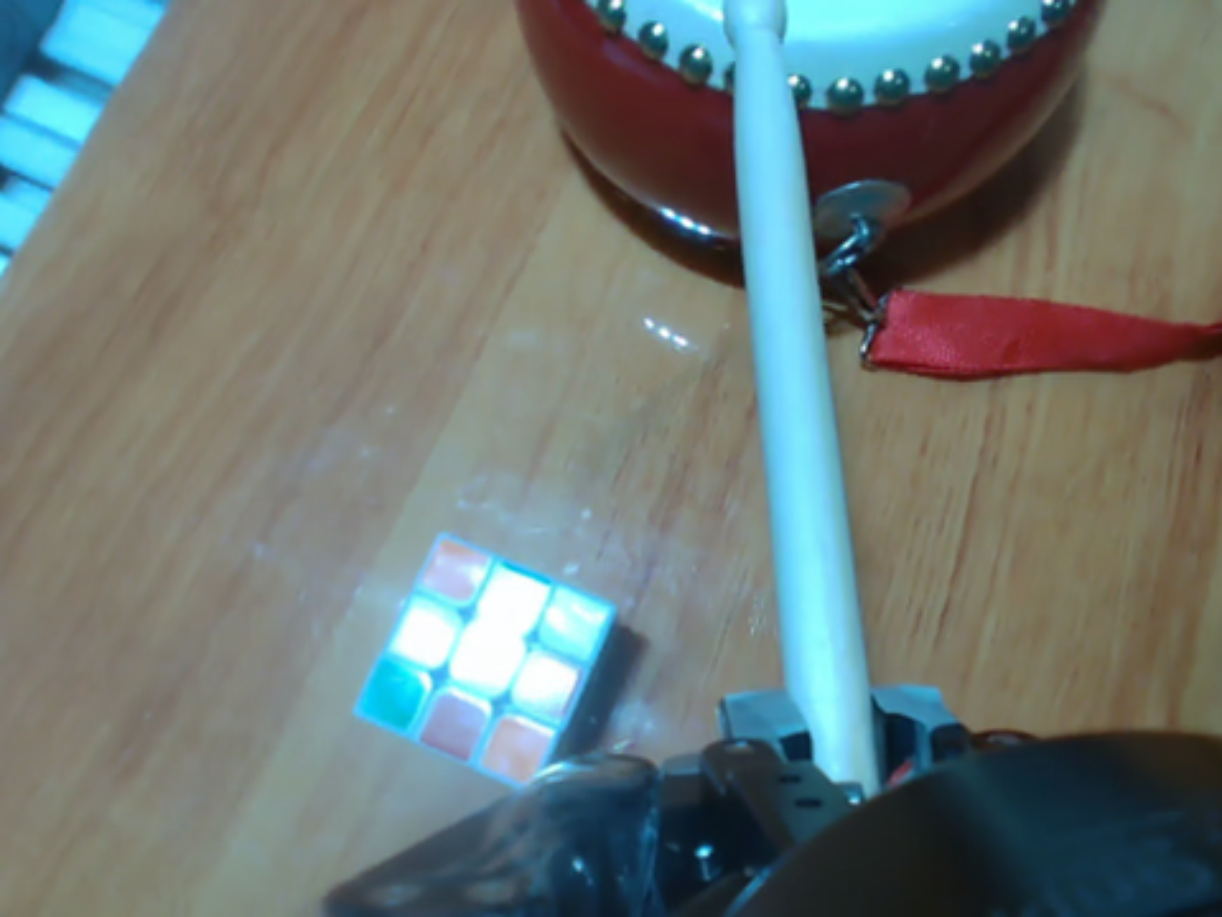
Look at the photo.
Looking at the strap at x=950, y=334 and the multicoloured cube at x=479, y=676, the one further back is the strap.
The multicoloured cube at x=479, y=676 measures 5.5 centimetres across.
